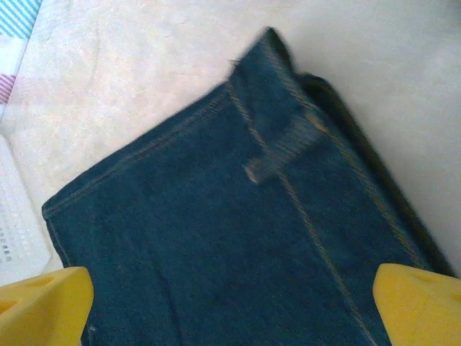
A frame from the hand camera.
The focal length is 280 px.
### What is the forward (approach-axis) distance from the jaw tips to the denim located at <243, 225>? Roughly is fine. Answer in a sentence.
The forward offset of the denim located at <243, 225> from the gripper's fingertips along the gripper's pointing direction is 0.09 meters.

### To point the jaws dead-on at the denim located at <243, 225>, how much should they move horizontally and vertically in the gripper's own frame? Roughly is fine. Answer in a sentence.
To center the denim located at <243, 225> on the tool axis, the gripper moves 0.01 meters to the right and 0.05 meters down.

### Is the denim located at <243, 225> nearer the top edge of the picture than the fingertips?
Yes.

